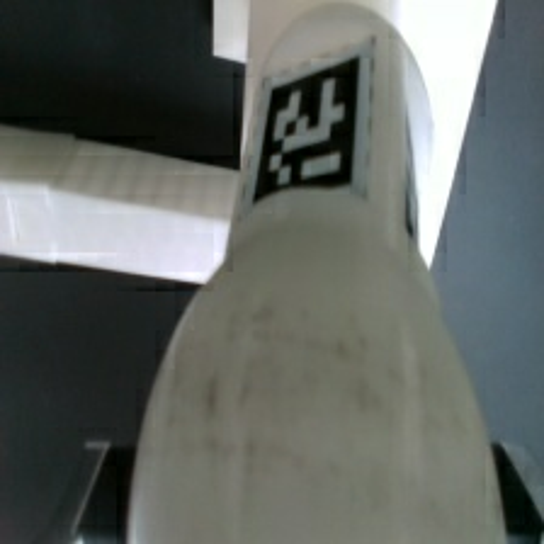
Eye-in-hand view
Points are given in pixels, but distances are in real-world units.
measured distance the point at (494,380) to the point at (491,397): 0.8cm
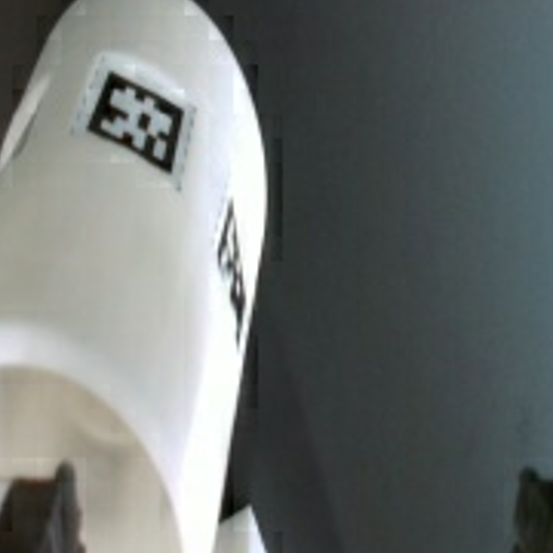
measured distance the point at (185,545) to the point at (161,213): 4.0cm
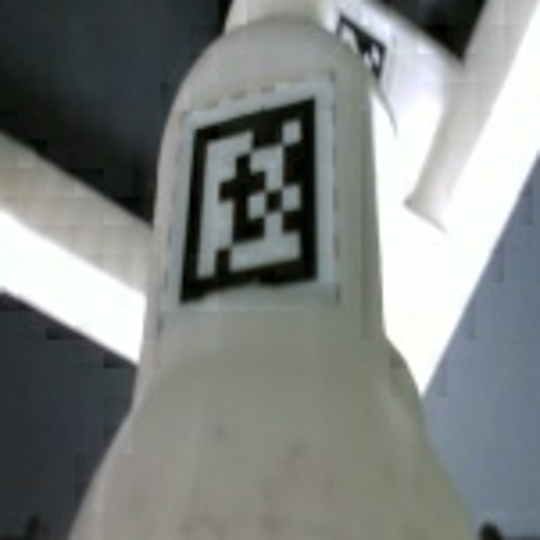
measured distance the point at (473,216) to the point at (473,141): 1.6cm
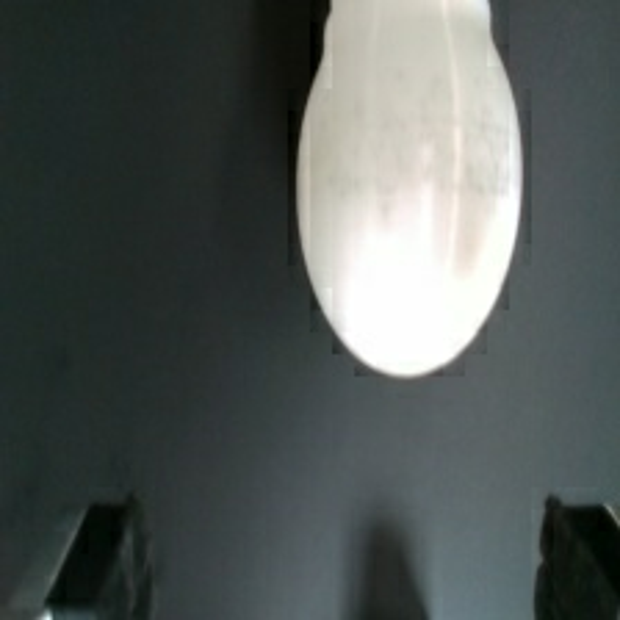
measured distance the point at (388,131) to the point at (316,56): 5.9cm
